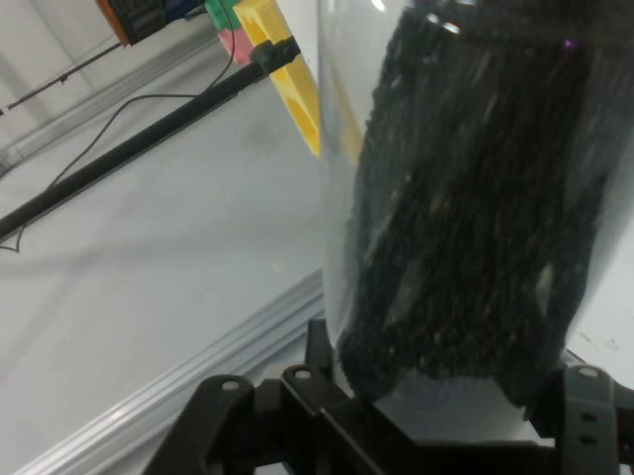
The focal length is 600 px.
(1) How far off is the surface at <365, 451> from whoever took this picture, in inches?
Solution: It's roughly 3.9 in from the lens.
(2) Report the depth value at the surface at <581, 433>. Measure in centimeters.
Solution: Depth: 10.6 cm.
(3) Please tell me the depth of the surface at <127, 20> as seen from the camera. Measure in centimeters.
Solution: The surface at <127, 20> sits about 221.5 cm away.
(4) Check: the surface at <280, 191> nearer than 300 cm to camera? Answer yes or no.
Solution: Yes
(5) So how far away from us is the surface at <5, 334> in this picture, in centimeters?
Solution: Maybe 129.3 cm.
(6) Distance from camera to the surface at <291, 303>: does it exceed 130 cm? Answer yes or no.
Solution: No
